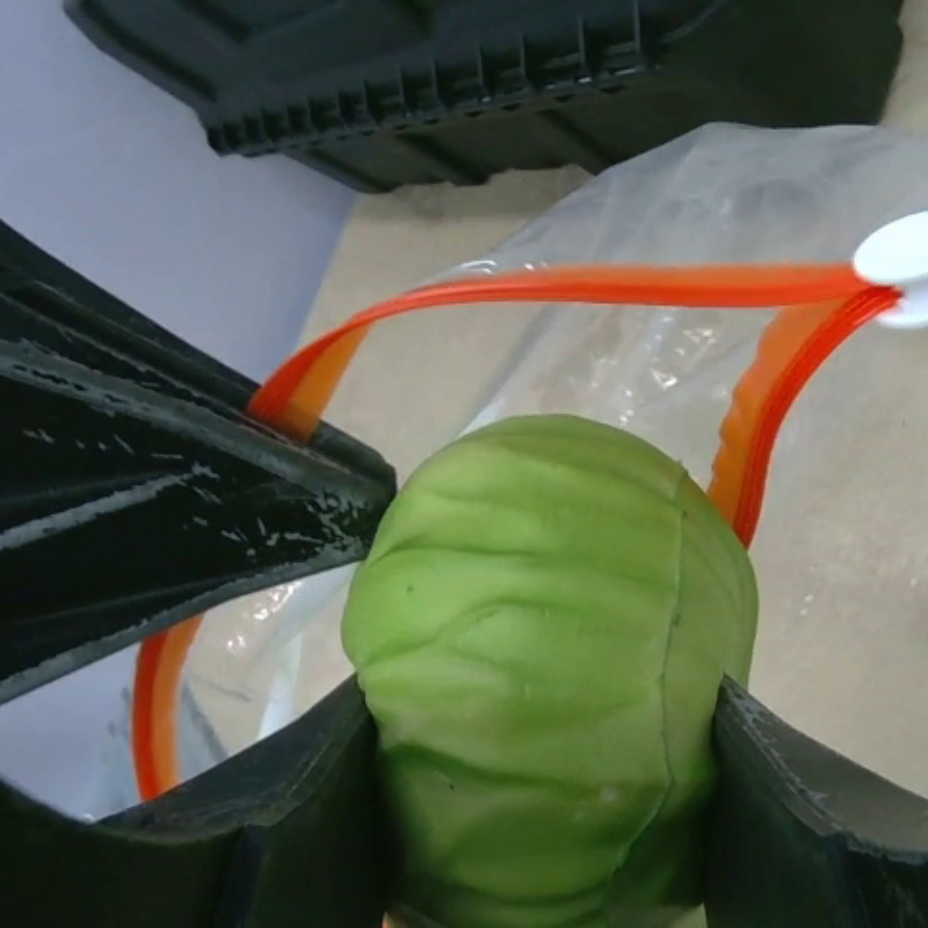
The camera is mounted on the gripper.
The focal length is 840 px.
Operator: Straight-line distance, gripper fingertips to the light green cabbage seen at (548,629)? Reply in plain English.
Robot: The light green cabbage seen at (548,629) sits 4.3 centimeters from the gripper's fingertips.
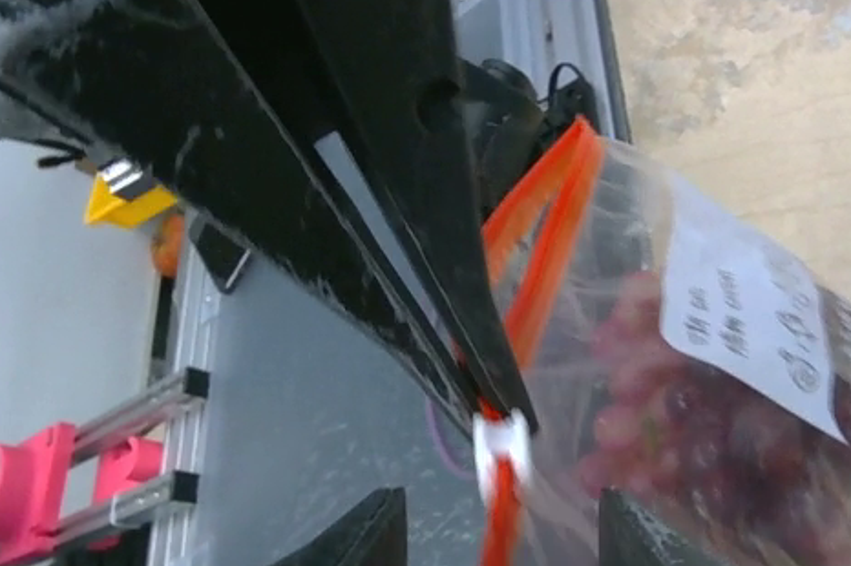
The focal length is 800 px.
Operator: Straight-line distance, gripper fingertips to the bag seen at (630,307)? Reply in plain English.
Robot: The bag seen at (630,307) sits 8.1 centimeters from the gripper's fingertips.
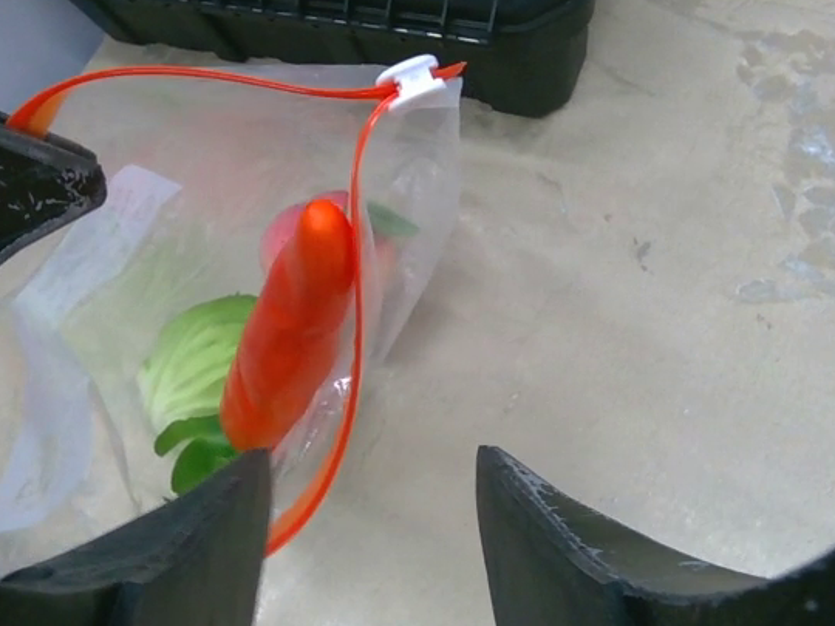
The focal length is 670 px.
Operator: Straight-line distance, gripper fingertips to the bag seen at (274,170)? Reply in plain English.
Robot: The bag seen at (274,170) sits 35.6 centimeters from the gripper's fingertips.
